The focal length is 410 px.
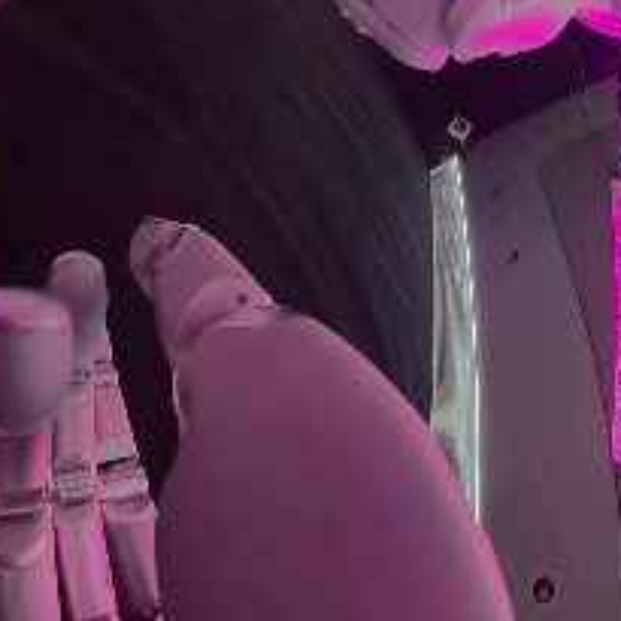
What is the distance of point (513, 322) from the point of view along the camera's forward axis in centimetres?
200.0

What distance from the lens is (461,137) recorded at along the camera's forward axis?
3511 mm

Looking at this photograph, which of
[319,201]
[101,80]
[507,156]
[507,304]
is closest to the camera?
[101,80]

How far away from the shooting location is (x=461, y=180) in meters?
3.207

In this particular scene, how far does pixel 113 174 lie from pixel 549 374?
1.777m

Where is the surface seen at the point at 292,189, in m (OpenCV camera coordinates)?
(-0.048, -0.300, 1.261)

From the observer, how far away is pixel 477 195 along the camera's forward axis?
2939 millimetres

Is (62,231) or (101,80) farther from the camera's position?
(101,80)

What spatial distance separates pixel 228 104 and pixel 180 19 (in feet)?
0.817

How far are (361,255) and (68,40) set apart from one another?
1.155 meters

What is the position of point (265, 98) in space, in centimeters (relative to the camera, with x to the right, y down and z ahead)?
(-12.6, -56.3, 130.0)

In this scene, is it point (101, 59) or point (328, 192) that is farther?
point (328, 192)

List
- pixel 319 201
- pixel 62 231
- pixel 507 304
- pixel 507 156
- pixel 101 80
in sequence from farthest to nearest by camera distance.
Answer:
pixel 507 156, pixel 507 304, pixel 319 201, pixel 101 80, pixel 62 231

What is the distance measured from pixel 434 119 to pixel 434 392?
2.319 meters

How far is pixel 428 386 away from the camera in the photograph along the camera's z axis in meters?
1.892

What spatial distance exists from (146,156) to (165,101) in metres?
0.169

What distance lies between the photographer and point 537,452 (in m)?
1.505

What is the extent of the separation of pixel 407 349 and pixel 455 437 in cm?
36.6

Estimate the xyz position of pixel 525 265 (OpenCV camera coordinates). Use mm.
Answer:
(1197, -224, 2178)

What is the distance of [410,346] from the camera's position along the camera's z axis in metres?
1.787

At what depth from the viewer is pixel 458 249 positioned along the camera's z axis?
8.537ft

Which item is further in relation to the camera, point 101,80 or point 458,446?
point 458,446

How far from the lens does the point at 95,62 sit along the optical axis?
2.410 feet
